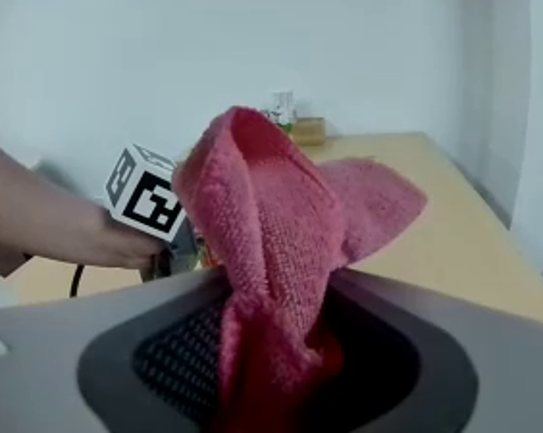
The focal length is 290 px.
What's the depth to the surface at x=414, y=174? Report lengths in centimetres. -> 75.7
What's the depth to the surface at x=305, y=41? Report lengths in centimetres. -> 97.5
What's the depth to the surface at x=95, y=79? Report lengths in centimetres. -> 124.7
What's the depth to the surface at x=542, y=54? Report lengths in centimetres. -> 62.5
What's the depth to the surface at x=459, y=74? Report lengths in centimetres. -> 92.2
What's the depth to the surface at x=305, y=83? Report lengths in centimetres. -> 106.7
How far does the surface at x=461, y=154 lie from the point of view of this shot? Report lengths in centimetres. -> 109.8
